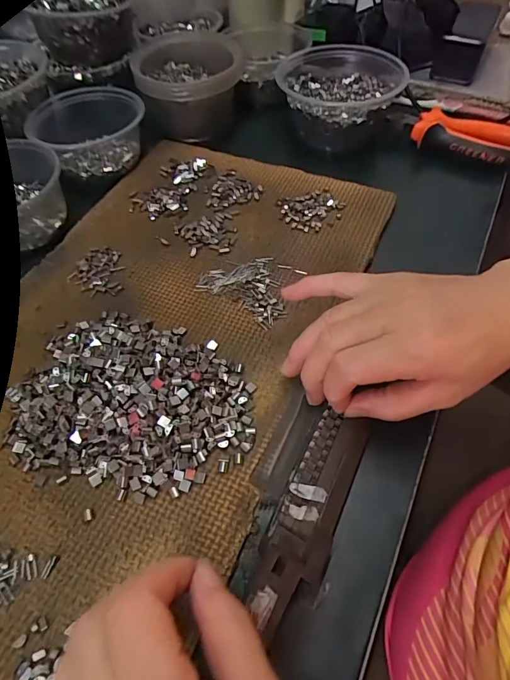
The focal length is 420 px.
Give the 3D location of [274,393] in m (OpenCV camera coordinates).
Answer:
(0.013, 0.037, 0.290)

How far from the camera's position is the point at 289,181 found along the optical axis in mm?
423

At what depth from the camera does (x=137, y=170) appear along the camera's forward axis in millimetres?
440

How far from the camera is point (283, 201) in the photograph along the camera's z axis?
402 millimetres

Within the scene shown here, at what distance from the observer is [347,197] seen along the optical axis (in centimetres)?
40.1

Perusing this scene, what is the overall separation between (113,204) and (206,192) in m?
0.09

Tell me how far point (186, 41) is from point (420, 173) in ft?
0.98

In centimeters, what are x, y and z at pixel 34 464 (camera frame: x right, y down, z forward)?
(-13.7, 7.7, 26.2)

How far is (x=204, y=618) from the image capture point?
0.17 meters

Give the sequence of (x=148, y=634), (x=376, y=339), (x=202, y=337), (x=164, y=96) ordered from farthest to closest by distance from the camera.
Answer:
1. (x=164, y=96)
2. (x=202, y=337)
3. (x=376, y=339)
4. (x=148, y=634)

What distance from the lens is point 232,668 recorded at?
159 millimetres

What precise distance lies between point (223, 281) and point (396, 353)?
17.1cm

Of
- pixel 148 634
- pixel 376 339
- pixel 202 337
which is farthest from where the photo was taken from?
pixel 202 337

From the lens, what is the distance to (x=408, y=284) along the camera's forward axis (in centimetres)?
24.1

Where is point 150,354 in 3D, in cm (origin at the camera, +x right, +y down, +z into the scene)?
(-7.0, 1.0, 28.3)

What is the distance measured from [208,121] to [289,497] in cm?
40.3

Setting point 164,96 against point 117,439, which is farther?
point 164,96

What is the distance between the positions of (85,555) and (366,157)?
0.45m

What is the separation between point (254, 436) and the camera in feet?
0.88

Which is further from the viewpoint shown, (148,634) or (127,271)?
(127,271)

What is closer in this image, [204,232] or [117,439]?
[117,439]

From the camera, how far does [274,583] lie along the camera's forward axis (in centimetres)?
20.9

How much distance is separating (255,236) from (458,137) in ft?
0.81
